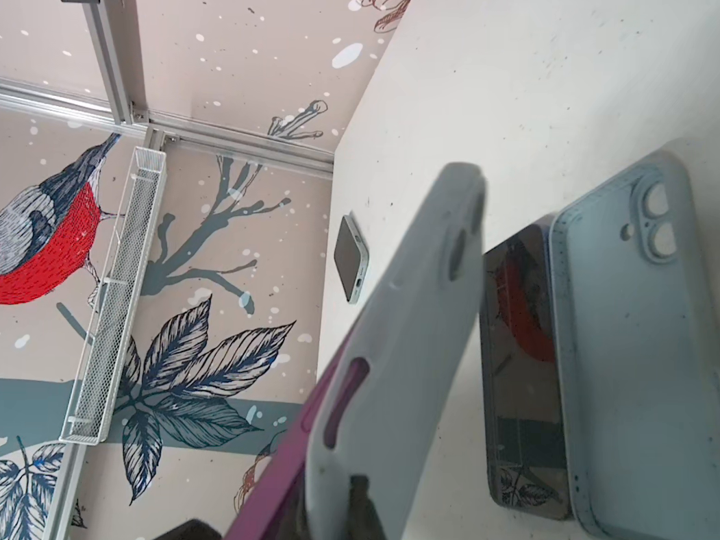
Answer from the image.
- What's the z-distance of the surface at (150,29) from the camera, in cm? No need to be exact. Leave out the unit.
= 69
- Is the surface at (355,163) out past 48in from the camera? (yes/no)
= no
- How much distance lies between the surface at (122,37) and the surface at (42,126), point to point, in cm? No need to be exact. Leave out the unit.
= 28
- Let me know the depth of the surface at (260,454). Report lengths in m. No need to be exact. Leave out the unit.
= 0.80
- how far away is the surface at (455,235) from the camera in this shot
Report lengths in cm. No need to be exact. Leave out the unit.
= 14
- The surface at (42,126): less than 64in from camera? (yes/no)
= yes
